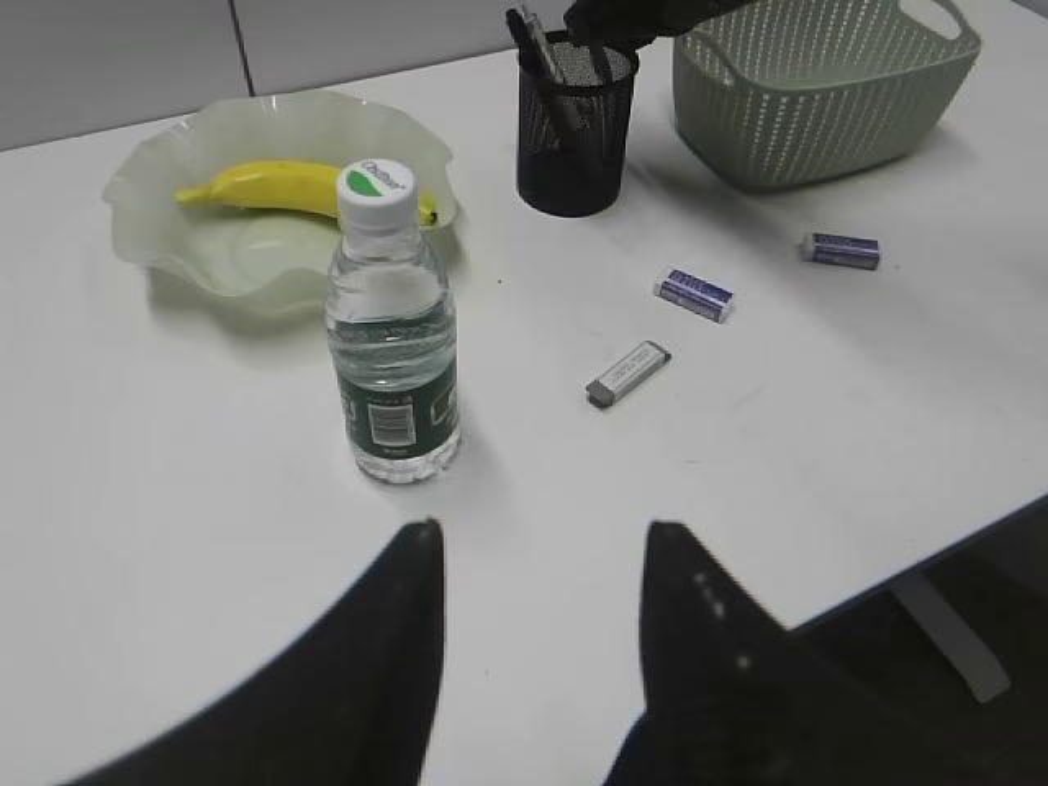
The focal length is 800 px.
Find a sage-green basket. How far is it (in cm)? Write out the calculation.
Location: (795, 90)
Edge pixels: (675, 94), (953, 94)
Size in pixels = 953 - 675 = 278 px
True size ≈ 20.1 cm
Depth = focal length · true size / size in pixels = 800 · 20.1 / 278 = 57.8 cm
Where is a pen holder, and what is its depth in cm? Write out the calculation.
Location: (573, 121)
Edge pixels: (520, 117), (626, 134)
Size in pixels = √((626 - 520)² + (134 - 117)²) = 107 px
True size ≈ 7.3 cm
Depth = focal length · true size / size in pixels = 800 · 7.3 / 107 = 54.6 cm
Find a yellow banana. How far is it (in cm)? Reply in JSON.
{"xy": [252, 184], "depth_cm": 54.3}
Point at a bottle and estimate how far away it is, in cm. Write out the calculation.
Location: (390, 307)
Edge pixels: (326, 325), (453, 316)
Size in pixels = √((453 - 326)² + (325 - 316)²) = 127 px
True size ≈ 5.5 cm
Depth = focal length · true size / size in pixels = 800 · 5.5 / 127 = 34.6 cm
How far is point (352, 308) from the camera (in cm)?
33.0
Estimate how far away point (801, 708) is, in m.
0.072
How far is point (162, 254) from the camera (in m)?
0.484
